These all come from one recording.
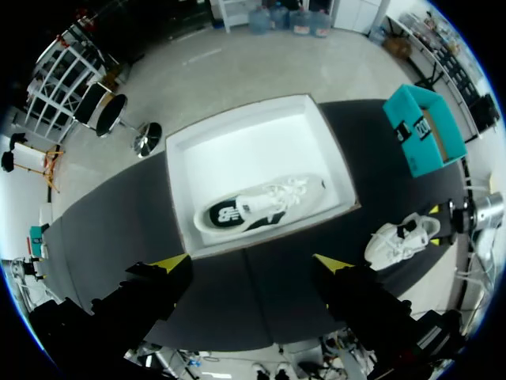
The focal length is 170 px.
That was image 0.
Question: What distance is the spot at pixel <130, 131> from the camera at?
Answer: 138.7 cm.

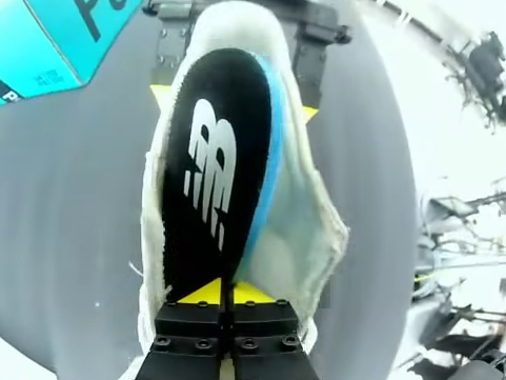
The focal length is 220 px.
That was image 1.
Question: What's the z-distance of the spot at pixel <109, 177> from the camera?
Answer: 16.6 cm.

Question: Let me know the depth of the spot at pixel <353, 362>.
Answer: 16.2 cm.

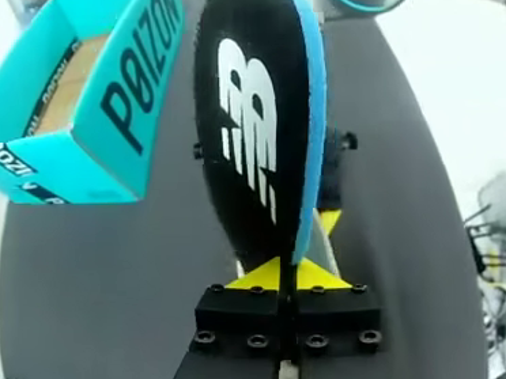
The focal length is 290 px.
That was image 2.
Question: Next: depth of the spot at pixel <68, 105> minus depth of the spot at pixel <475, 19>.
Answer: -108.3 cm.

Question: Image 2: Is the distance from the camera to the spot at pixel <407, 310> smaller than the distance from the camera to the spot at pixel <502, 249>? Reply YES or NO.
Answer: YES.

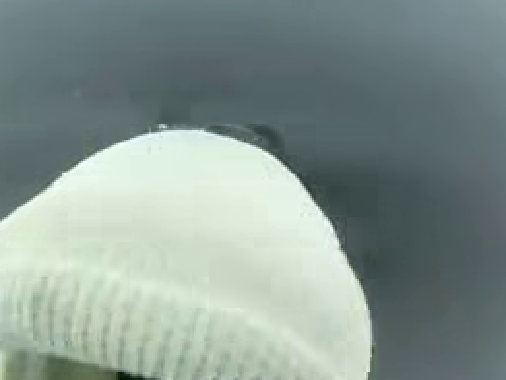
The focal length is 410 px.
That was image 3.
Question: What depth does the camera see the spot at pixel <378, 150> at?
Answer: 15.6 cm.

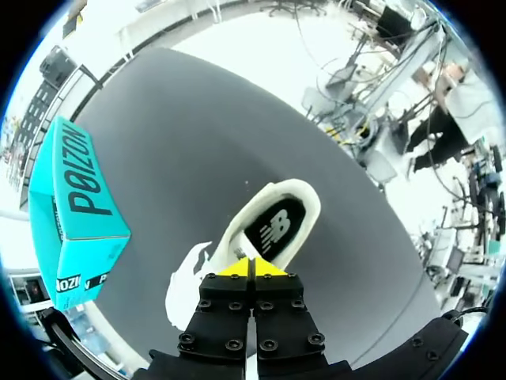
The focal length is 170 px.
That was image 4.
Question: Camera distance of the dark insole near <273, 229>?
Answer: 21.4 cm.

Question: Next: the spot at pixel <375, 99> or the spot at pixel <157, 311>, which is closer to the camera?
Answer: The spot at pixel <157, 311>.

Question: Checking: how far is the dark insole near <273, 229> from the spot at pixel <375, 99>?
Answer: 92.6 cm.

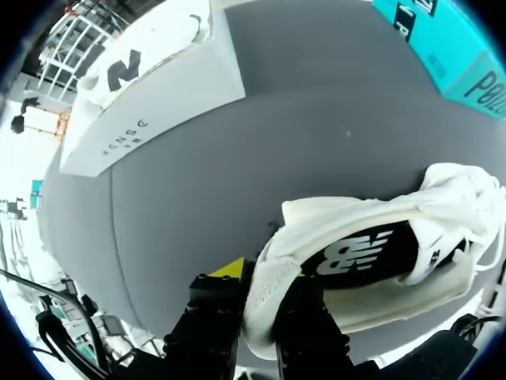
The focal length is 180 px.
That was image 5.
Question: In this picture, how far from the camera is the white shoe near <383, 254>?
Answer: 12.2 cm.

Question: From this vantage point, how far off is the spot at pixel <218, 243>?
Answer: 19.4 cm.

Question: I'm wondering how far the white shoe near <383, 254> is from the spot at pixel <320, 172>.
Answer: 10.5 cm.

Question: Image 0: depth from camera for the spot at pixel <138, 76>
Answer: 157.6 cm.

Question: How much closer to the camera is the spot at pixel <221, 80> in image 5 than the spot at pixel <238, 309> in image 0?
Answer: 22.5 cm.

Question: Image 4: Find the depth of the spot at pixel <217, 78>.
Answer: 31.1 cm.

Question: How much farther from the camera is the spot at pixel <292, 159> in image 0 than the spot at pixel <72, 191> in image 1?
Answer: 26.1 cm.

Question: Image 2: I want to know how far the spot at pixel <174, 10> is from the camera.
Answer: 44.0 cm.

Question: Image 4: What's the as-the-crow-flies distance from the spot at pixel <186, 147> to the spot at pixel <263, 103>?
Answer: 17.2 cm.

